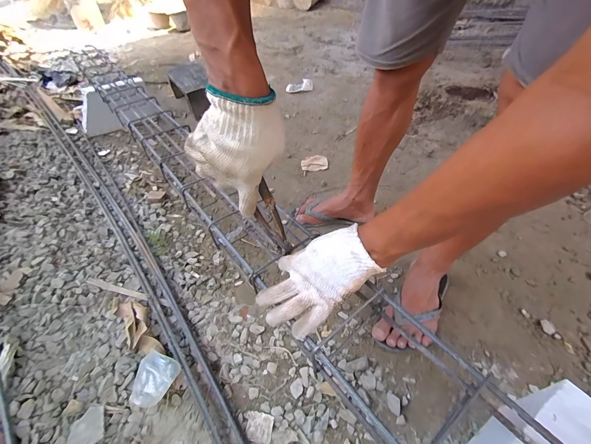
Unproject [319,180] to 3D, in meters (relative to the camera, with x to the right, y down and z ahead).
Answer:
(0.085, -0.148, 1.035)

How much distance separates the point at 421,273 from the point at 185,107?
1484 millimetres

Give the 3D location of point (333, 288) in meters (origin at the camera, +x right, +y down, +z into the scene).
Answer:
(0.052, 0.089, 0.389)

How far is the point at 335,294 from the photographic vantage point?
0.390 m

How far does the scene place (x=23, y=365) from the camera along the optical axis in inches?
21.25

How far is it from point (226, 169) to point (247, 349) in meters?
0.435

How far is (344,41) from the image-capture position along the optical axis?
2.203m

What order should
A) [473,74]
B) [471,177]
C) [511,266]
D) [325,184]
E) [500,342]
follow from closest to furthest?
[471,177] < [500,342] < [511,266] < [325,184] < [473,74]

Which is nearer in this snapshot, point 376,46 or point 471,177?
point 471,177

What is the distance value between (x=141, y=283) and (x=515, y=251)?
957mm

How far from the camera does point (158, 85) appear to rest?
1.790 metres

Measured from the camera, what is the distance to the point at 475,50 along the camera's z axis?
1.786 meters

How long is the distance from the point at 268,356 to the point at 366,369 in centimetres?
20.7

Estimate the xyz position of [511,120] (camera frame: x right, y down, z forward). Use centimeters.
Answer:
(15.9, -7.4, 21.2)

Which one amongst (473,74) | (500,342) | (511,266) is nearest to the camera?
(500,342)

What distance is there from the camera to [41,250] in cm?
68.2

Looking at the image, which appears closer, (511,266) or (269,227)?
(269,227)

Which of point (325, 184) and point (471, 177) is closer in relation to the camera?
point (471, 177)

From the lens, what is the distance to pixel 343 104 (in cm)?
142.5

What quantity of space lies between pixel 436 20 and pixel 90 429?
905 mm

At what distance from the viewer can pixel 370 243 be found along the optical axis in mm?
366

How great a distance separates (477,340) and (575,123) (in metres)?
0.589

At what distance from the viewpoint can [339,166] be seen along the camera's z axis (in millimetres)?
1075
